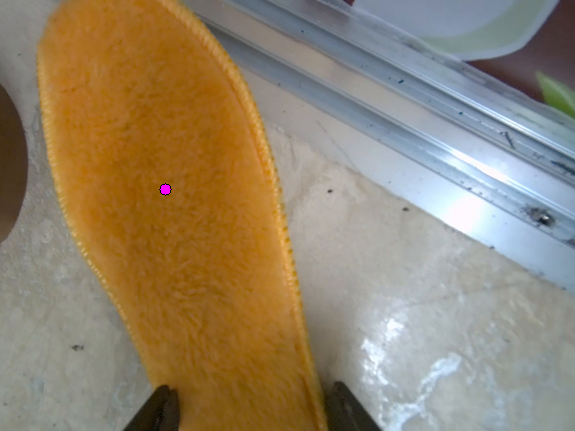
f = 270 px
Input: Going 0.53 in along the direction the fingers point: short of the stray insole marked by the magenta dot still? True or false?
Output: true
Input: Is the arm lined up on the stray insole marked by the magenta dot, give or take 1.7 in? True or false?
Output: false
